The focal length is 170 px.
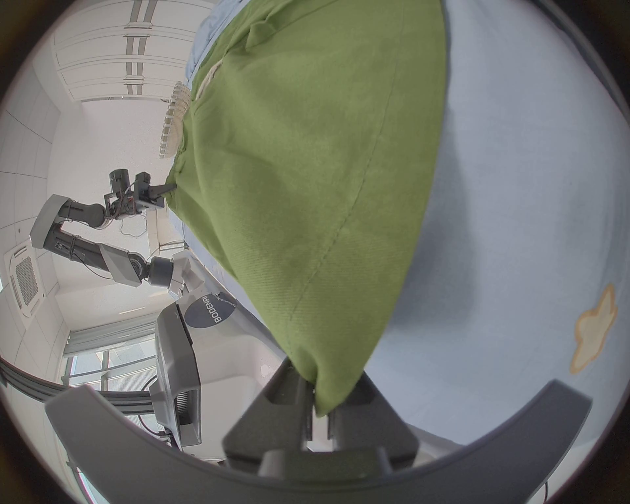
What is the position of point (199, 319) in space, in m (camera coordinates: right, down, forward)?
(-0.149, 0.086, 0.186)

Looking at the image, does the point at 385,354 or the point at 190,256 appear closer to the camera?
the point at 385,354

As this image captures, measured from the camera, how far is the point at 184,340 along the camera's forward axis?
0.501 feet

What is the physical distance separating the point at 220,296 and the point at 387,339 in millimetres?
236

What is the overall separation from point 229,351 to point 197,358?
36mm

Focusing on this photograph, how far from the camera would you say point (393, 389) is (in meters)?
0.074

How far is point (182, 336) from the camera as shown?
157 millimetres

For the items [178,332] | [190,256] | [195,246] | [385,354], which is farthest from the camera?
[190,256]

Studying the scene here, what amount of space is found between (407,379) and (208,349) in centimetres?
18.2

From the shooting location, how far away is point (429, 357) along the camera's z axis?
6.0 cm

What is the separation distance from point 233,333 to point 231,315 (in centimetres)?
3.2

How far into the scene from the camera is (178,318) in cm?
18.6

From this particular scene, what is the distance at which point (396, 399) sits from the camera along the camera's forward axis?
7.2cm

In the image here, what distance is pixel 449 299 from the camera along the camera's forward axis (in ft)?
0.178

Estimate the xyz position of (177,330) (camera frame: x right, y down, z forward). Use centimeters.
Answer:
(-17.0, 9.7, 16.5)

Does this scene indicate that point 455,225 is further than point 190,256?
No

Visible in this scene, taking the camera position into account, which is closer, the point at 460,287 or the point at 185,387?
the point at 460,287

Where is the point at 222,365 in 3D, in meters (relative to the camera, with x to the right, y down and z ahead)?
(-0.098, 0.120, 0.147)

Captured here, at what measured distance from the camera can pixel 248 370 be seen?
0.503 feet

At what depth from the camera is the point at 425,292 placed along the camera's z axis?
6.1cm

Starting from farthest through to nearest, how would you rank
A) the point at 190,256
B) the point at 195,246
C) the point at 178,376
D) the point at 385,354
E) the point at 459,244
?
1. the point at 190,256
2. the point at 195,246
3. the point at 178,376
4. the point at 385,354
5. the point at 459,244

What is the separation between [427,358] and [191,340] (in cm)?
21.8
